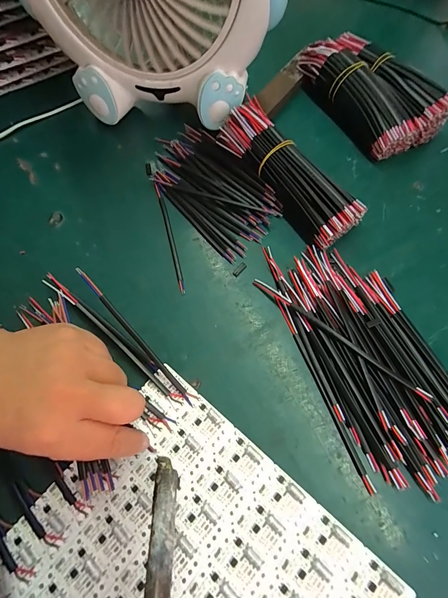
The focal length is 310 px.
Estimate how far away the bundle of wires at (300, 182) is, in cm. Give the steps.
Endpoints: (227, 117), (346, 233)
Actual size ≈ 17.3 cm
Size in pixels = √((346 - 227)² + (233 - 117)²) = 166 px
Depth = focal length · actual size / size in pixels = 310 · 17.3 / 166 = 32.3 cm
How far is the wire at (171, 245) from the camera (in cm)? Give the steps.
Endpoints: (156, 182), (184, 294)
Actual size ≈ 12.0 cm
Size in pixels = √((184 - 156)² + (294 - 182)²) = 115 px
Depth = focal length · actual size / size in pixels = 310 · 12.0 / 115 = 32.3 cm
